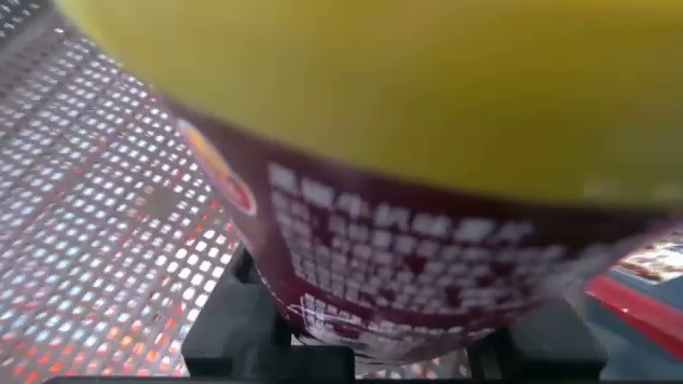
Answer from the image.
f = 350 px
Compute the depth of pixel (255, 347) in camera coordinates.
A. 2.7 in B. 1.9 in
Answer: A
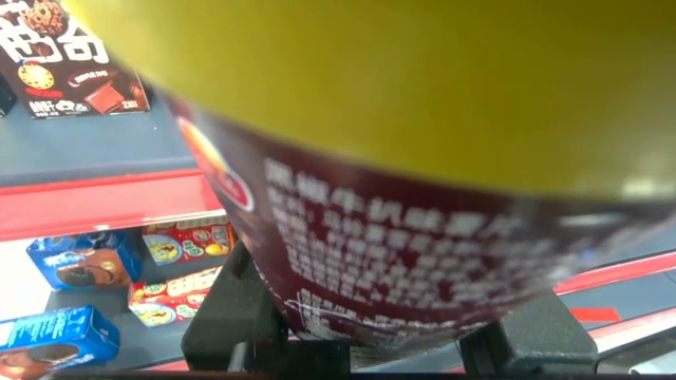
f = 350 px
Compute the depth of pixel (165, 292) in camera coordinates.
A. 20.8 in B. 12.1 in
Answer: A
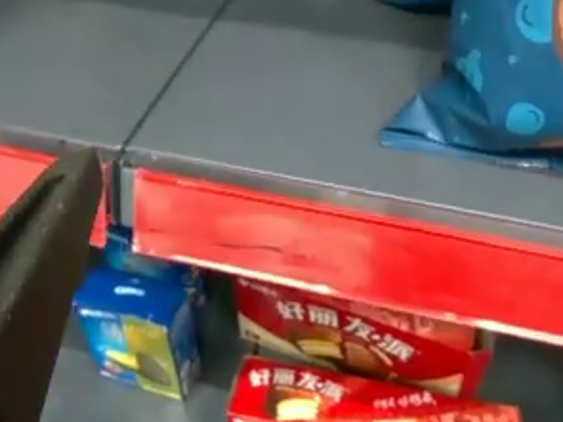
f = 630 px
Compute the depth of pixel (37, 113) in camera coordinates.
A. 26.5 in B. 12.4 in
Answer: B
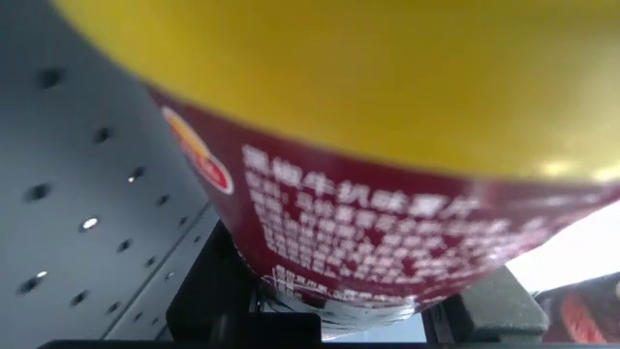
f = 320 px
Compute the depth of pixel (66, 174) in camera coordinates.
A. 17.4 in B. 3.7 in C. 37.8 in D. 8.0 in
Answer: B
